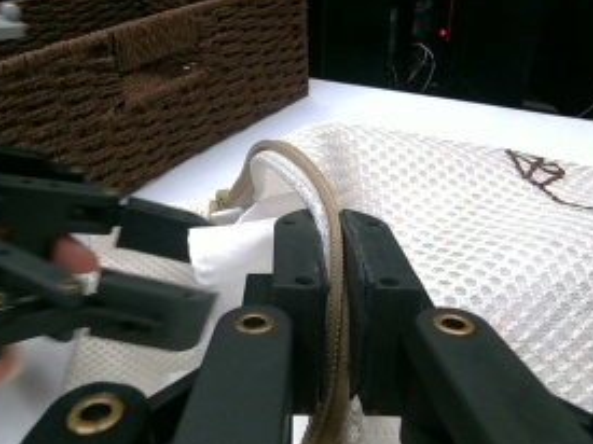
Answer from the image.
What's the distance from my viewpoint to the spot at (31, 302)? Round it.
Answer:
13 cm
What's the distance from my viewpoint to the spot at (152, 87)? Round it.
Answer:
40 cm
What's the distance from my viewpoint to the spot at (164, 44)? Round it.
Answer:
36 cm
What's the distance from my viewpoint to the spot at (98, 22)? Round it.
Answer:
57 cm
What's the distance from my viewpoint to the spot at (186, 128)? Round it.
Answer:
40 cm
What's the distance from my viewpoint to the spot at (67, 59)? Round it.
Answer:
30 cm
